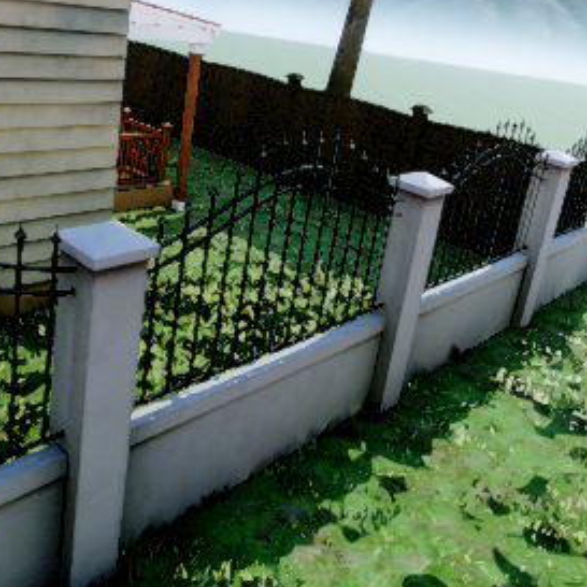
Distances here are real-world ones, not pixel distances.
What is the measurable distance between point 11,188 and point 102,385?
3741 mm

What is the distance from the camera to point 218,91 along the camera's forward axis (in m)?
15.2

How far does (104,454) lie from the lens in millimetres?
4274

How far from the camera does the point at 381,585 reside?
5.10 meters

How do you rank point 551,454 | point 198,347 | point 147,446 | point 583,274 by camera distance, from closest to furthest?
point 147,446 → point 551,454 → point 198,347 → point 583,274

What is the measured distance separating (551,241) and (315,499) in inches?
206

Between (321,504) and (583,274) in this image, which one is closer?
(321,504)

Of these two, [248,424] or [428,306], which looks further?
[428,306]

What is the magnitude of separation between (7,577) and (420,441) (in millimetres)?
3765

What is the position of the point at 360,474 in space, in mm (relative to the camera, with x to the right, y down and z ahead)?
(561, 1477, 6142)

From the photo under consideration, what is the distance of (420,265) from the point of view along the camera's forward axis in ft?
21.3

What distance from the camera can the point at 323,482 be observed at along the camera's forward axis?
597cm

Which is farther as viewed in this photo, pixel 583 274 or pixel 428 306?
pixel 583 274

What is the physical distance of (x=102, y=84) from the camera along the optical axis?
7.17 m

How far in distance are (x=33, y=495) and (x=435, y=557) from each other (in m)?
2.94

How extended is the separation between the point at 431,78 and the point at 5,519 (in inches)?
1871

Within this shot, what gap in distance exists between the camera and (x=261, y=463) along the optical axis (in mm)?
5930

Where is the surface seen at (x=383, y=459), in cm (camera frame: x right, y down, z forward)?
(79, 141, 638)

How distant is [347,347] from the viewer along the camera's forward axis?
6.25 meters

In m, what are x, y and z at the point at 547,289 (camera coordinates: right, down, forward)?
(3.68, -0.13, 10.15)

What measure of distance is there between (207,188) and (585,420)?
802 cm

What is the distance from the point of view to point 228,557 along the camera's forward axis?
5.09 meters

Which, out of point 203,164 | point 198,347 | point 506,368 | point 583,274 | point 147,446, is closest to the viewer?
point 147,446
